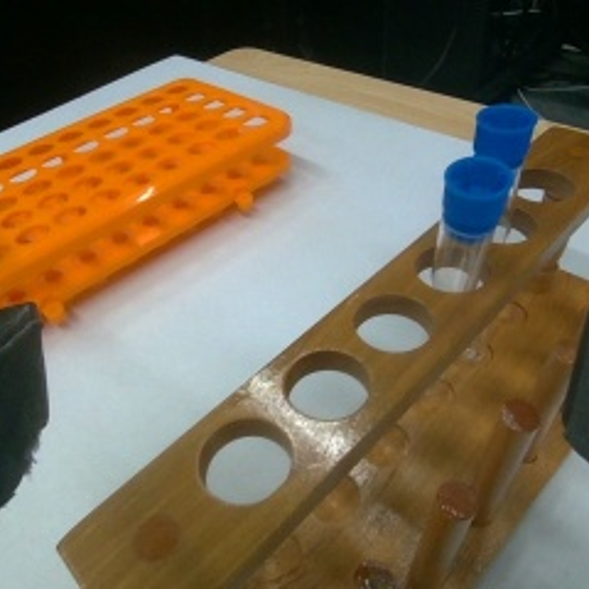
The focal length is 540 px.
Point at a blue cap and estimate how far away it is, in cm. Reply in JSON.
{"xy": [504, 128], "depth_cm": 15.2}
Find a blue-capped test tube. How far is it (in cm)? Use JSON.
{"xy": [479, 177], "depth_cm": 14.0}
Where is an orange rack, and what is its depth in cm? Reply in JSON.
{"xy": [57, 214], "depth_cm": 29.2}
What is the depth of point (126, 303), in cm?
30.4
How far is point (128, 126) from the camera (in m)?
0.363
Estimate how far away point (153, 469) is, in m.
0.131
